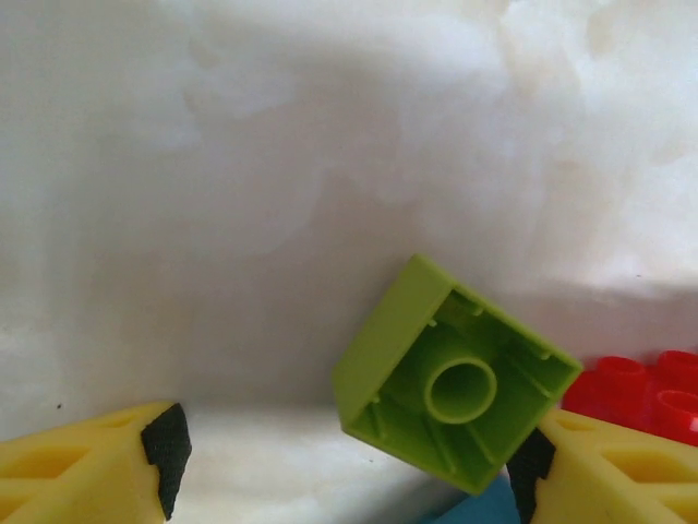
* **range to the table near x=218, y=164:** 80 millimeters
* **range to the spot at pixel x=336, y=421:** 99 millimeters
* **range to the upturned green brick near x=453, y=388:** 82 millimeters
